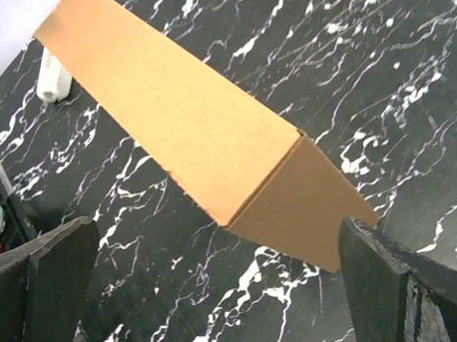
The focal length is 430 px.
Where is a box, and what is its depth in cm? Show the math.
Position in the image: (241, 161)
Edge pixels: (168, 172), (238, 88)
Apparent size = √((238 - 168)² + (172 - 88)²) = 109 px
Physical size ≈ 5.9 cm
Depth = focal length × physical size / apparent size = 430 × 5.9 / 109 = 23.3 cm
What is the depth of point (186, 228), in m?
0.444
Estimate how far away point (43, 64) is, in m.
0.618
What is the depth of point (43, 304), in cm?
10.6
